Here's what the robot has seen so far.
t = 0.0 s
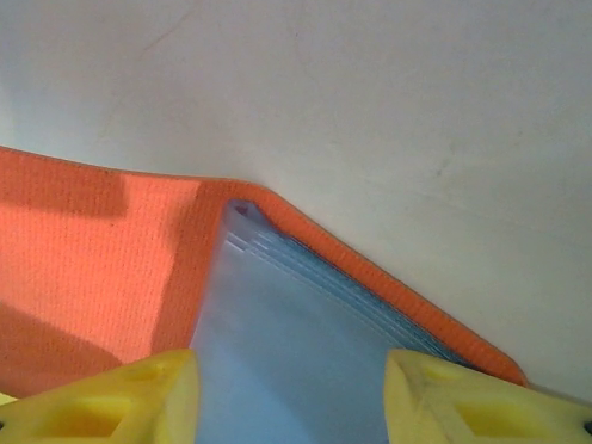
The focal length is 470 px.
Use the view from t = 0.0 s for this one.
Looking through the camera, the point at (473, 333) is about 8.9 centimeters away.
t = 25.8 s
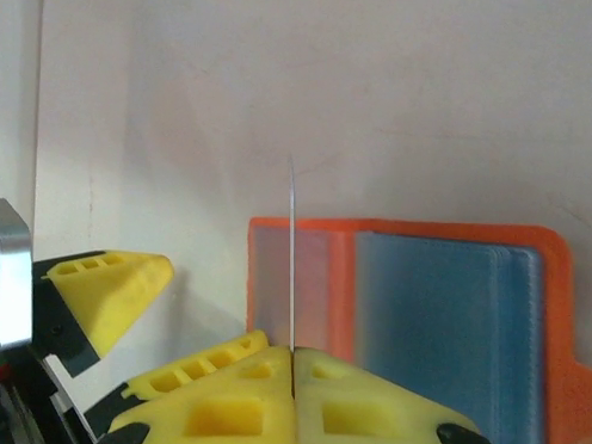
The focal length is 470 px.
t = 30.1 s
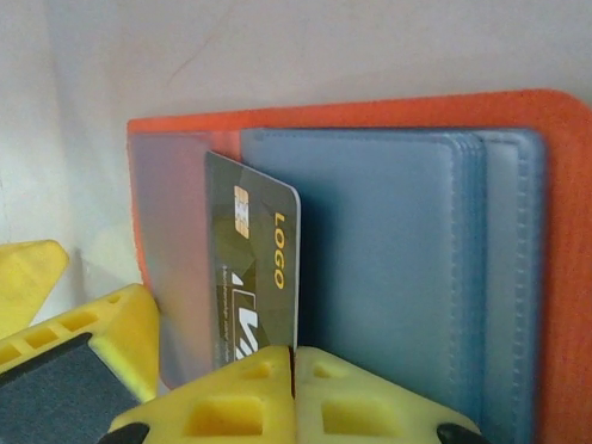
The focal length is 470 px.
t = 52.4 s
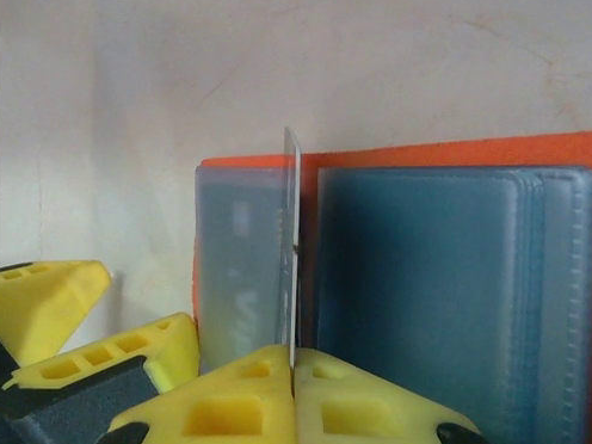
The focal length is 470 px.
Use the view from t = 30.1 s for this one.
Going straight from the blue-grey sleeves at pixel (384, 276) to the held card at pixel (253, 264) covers 3.8 centimeters.
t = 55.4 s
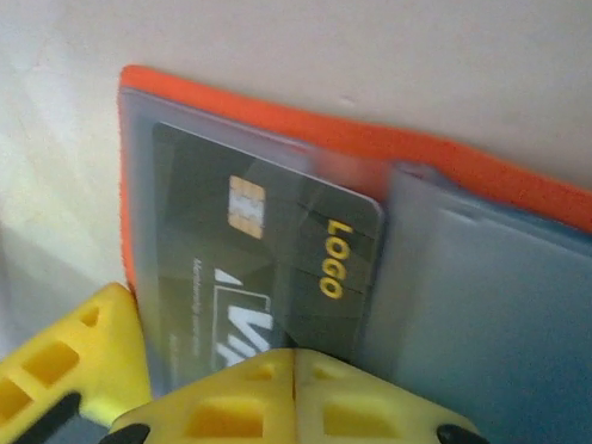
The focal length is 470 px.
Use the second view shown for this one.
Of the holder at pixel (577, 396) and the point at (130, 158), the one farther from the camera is the point at (130, 158).
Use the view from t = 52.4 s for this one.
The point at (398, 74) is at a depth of 11.3 centimeters.
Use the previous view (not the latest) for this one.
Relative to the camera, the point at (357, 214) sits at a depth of 10.8 centimeters.
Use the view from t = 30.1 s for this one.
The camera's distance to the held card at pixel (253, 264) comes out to 11.4 centimeters.
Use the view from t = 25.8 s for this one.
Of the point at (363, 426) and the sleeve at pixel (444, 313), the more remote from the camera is the sleeve at pixel (444, 313).
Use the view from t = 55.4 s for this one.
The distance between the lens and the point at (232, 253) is 10.2 centimeters.
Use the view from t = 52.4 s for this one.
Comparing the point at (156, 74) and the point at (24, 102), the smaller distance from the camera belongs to the point at (156, 74).
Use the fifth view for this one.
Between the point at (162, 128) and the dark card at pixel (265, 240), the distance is 3.5 centimeters.
